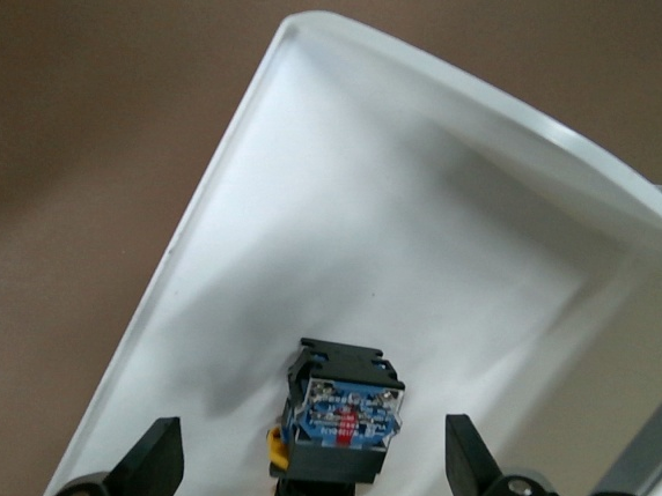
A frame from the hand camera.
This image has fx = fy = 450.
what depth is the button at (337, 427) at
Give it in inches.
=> 6.0
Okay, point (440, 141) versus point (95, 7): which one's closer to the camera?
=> point (440, 141)
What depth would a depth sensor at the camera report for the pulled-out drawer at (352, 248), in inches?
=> 6.3
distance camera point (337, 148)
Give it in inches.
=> 5.8
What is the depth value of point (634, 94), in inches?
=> 15.3
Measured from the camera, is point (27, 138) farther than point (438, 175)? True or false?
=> True.
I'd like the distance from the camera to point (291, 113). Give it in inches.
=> 5.6
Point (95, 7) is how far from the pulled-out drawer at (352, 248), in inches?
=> 10.8
